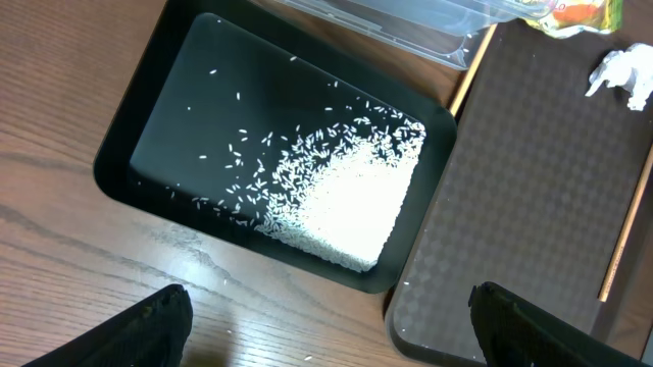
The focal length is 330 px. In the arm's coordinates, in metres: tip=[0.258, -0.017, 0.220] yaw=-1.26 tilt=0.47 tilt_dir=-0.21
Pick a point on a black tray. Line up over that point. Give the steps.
Black tray: at (241, 40)
Spot straight below the gripper: (269, 206)
Error right in the picture ≈ -0.026 m
Error up in the picture ≈ 0.154 m
Picture right, in the arm's axes = (cos(yaw), sin(yaw)) = (cos(-1.26), sin(-1.26)) = (0.306, -0.952)
Picture up, in the arm's axes = (-sin(yaw), cos(yaw)) = (0.952, 0.306)
Move = error right · picture right + error up · picture up = -0.026 · (0.306, -0.952) + 0.154 · (0.952, 0.306) = (0.139, 0.072) m
Target = tip + move = (0.258, -0.017) + (0.139, 0.072) = (0.397, 0.055) m
Length of the move = √(0.139² + 0.072²) = 0.157 m
Lined up to begin with (within 0.02 m)? 0.157 ≥ 0.02, so no
